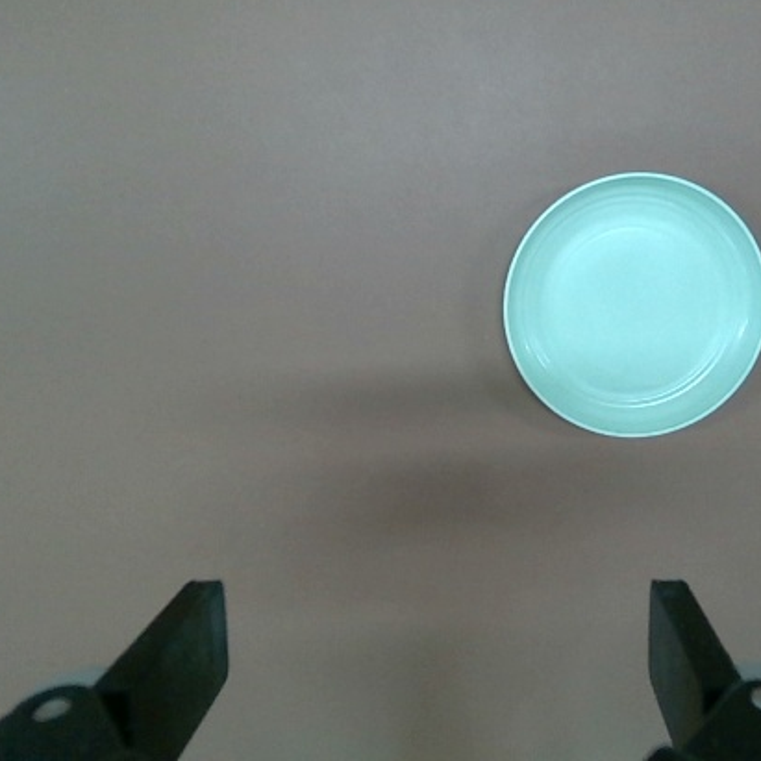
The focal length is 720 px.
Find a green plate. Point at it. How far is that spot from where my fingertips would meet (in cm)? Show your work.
Where the fingertips would meet: at (440, 596), depth ≈ 16.4 cm
Green plate: at (637, 299), depth ≈ 55.0 cm
Ahead = object depth - fingertip depth = 55.0 - 16.4 = 38.6 cm
Right of the fingertips ≈ 12.7 cm
Down from the fingertips ≈ -8.2 cm
Straight-line distance = sqrt(ahead^2 + right^2 + down^2) = sqrt(38.6^2 + 12.7^2 + (-8.2)^2) = 41.5 cm
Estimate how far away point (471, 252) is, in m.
0.548
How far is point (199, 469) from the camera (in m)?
0.572
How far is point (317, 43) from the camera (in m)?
0.524
